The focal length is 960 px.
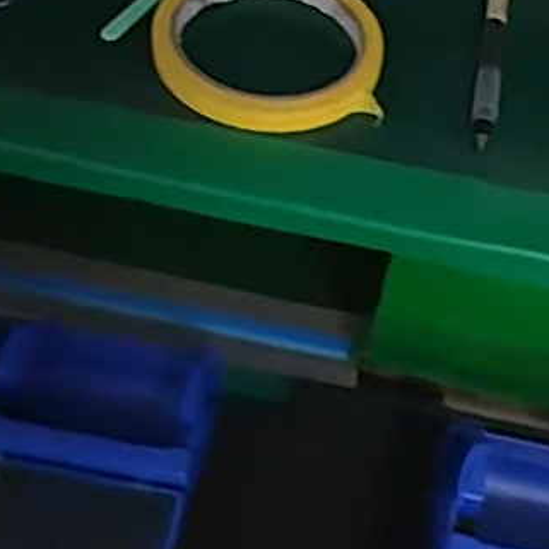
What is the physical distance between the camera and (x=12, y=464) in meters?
0.330

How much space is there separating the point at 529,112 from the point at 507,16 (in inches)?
2.04

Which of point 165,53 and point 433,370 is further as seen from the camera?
point 433,370

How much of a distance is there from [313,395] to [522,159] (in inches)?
5.03

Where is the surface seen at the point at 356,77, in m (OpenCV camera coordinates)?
(0.031, -0.075, 0.362)

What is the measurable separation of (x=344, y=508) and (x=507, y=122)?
0.163 meters

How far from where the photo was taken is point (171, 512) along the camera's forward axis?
324 millimetres

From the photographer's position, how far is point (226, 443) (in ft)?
1.260

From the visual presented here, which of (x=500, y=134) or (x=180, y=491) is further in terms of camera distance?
(x=500, y=134)

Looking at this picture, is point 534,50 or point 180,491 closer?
point 180,491

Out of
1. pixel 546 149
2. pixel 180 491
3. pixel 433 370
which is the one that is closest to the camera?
pixel 180 491

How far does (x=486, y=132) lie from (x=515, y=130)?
0.013 m

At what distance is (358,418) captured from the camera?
1.298ft

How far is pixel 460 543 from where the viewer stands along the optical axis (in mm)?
317

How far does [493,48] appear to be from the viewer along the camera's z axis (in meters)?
0.385

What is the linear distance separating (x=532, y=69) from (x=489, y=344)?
0.114 metres

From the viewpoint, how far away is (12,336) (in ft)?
1.136

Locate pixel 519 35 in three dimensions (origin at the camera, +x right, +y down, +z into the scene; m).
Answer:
(0.103, -0.101, 0.392)

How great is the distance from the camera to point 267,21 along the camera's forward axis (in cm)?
39.7

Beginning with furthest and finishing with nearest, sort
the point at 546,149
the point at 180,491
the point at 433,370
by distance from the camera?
the point at 433,370
the point at 546,149
the point at 180,491

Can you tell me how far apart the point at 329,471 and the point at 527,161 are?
0.144 m

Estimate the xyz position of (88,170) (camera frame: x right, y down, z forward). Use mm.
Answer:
(-69, -39, 359)

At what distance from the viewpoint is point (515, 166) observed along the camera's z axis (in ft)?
1.179
